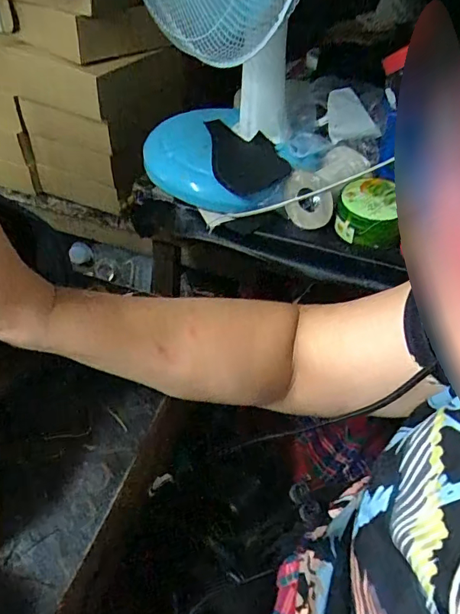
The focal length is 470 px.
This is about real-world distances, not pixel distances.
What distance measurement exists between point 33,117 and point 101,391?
71.9 cm

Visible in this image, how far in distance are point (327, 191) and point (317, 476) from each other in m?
0.375

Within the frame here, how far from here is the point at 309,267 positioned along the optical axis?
0.683m

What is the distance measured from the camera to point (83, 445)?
1.087 ft

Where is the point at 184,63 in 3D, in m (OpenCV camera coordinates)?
(-0.081, -0.433, 0.829)

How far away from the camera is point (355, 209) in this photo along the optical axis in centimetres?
64.3

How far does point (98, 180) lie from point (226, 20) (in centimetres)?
56.5

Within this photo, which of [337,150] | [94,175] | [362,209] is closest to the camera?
[362,209]

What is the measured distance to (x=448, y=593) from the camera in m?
0.206

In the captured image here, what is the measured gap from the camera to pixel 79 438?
33.6cm

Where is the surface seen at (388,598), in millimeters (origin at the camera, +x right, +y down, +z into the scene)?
(81, 148, 237)

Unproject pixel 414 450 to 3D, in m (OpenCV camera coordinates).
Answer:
(0.101, 0.078, 0.254)

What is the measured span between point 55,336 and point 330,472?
1.031 feet

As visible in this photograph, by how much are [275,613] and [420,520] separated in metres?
0.162

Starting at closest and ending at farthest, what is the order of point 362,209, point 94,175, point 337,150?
1. point 362,209
2. point 337,150
3. point 94,175

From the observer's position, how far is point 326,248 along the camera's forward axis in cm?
67.8

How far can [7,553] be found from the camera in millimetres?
283

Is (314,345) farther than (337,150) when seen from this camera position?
No

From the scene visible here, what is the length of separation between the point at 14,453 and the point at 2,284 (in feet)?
0.416

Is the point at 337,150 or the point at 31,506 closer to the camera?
the point at 31,506

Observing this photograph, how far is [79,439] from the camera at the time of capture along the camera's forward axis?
0.336 metres

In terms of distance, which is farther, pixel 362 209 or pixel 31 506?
pixel 362 209

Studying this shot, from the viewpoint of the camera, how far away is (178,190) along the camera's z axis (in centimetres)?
72.0
